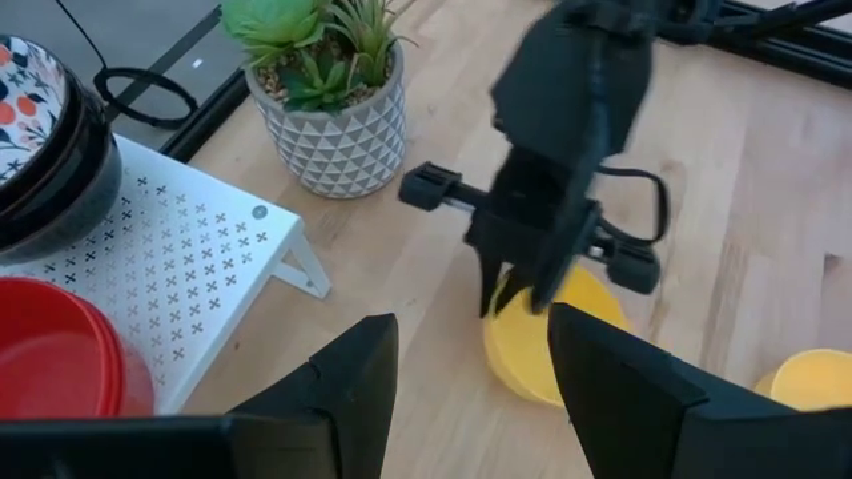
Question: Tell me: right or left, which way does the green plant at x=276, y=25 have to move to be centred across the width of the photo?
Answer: right

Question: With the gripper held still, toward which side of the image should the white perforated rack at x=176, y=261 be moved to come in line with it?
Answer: right

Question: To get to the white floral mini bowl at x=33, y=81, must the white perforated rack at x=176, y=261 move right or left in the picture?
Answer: left

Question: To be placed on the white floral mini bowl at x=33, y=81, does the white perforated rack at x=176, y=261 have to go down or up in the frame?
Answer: up

